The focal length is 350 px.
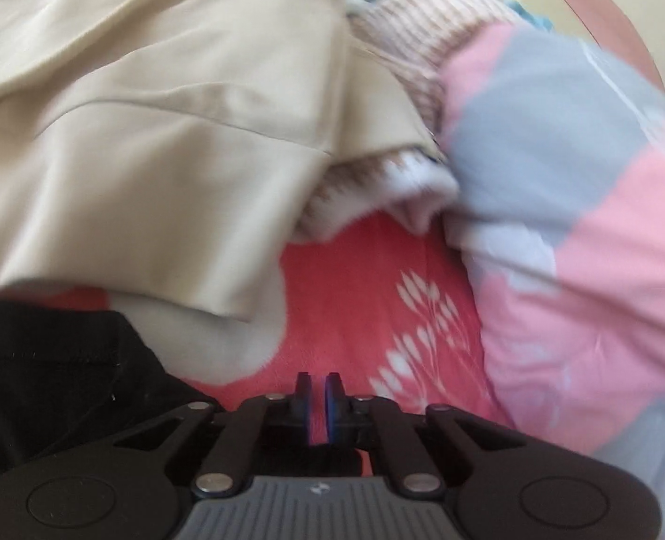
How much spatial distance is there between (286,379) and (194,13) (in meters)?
0.220

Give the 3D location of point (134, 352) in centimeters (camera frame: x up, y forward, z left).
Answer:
(-2.9, 11.2, 7.3)

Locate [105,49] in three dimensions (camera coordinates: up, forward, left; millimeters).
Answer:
(128, 137, 125)

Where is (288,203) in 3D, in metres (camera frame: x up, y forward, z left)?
(0.028, 0.144, 0.018)

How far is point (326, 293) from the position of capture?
0.193 metres

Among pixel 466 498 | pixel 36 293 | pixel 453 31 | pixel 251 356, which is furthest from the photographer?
pixel 453 31

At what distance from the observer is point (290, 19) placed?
6.60 inches

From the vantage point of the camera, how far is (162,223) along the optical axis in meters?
0.126

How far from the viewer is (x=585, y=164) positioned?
0.531ft

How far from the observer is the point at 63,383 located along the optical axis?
0.311 ft

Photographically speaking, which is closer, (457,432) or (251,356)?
(457,432)

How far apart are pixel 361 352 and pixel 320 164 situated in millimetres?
101

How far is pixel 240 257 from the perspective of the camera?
139mm

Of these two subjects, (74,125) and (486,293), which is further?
(486,293)

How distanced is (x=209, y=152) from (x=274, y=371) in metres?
0.101

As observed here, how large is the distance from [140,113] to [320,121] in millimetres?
82

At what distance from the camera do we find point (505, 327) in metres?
0.229

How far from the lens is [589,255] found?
0.162 m

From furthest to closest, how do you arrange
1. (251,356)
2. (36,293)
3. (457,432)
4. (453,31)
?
(453,31) > (251,356) > (36,293) > (457,432)

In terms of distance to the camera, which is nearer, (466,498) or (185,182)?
(466,498)

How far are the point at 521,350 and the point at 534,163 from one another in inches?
4.99

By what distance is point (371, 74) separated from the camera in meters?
0.188
